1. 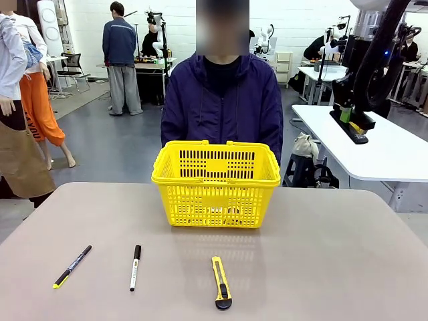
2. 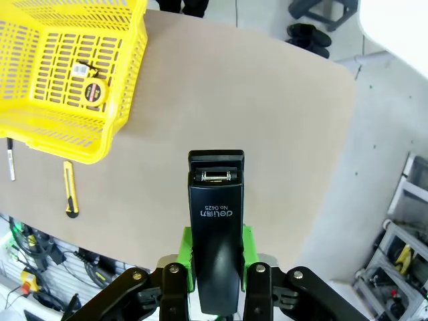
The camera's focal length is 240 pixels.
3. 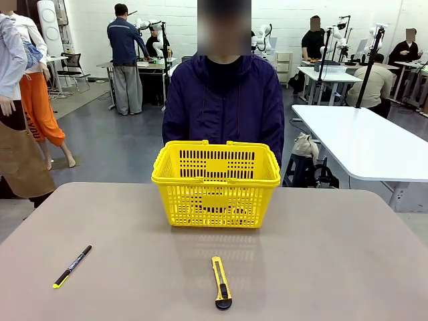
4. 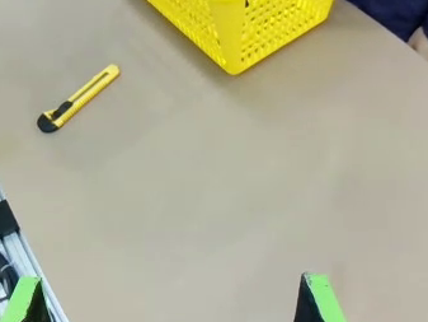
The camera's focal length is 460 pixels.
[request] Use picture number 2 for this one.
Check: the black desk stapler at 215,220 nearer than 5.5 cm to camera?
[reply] No.
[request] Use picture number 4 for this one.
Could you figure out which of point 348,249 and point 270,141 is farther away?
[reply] point 270,141
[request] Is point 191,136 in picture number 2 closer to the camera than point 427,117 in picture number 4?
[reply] Yes.
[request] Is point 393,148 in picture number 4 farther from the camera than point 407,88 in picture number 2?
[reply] No.
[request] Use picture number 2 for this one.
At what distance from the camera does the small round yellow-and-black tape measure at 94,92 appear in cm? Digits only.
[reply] 42.3
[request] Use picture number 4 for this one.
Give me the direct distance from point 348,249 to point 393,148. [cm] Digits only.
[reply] 13.9
